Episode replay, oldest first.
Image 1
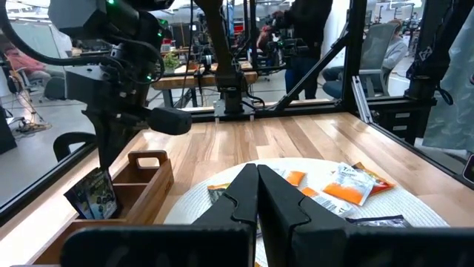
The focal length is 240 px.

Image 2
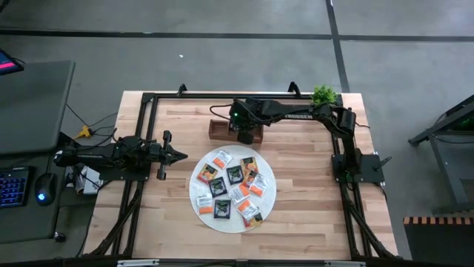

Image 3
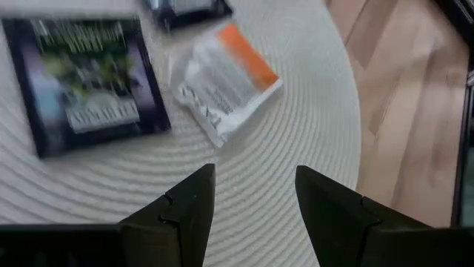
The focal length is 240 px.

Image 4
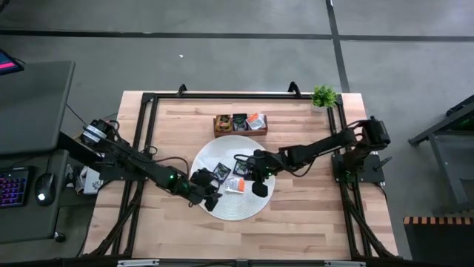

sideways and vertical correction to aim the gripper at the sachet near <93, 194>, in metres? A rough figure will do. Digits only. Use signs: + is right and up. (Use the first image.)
(-0.21, -0.13)
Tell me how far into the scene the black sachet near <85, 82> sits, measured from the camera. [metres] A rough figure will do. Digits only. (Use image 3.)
0.13
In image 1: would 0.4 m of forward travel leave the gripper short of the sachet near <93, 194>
No
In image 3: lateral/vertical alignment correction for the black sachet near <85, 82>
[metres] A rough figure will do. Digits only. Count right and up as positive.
(-0.09, 0.04)
